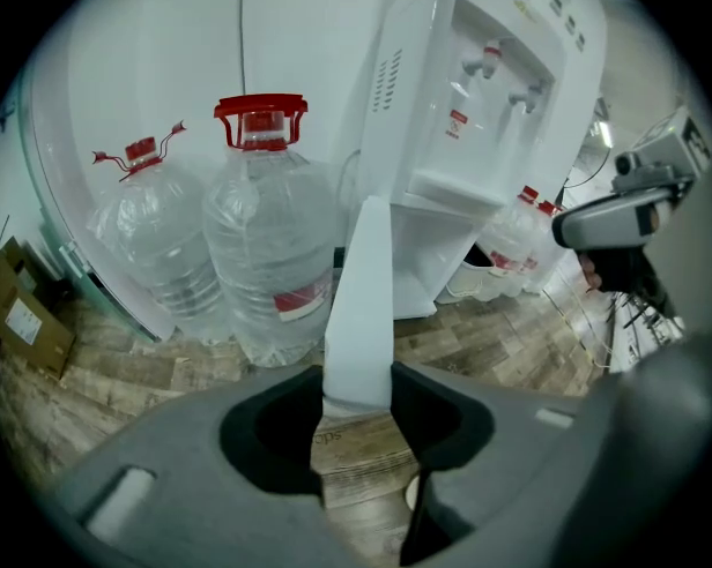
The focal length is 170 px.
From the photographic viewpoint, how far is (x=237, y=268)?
0.242m

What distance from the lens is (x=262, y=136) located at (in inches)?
7.28

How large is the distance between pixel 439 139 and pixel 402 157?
8.3 cm

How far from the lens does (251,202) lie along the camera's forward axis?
0.183 m

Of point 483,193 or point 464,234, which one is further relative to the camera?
point 464,234

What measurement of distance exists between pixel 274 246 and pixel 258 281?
2.78 inches

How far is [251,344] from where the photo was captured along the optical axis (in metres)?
0.399

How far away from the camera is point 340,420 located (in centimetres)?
36.3

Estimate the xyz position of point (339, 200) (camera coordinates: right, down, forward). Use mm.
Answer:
(-53, -263, 514)

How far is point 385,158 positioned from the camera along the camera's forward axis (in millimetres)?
258

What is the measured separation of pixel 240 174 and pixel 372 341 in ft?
0.817

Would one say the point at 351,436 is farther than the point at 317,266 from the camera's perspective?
Yes

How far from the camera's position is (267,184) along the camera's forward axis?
0.619 ft

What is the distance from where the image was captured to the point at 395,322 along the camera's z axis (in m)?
0.574

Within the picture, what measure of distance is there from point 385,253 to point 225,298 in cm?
35.6

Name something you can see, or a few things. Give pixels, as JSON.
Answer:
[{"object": "water dispenser", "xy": [484, 128]}]

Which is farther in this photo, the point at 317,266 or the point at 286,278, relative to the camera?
the point at 317,266

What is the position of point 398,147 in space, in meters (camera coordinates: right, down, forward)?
(0.061, -0.200, 0.212)
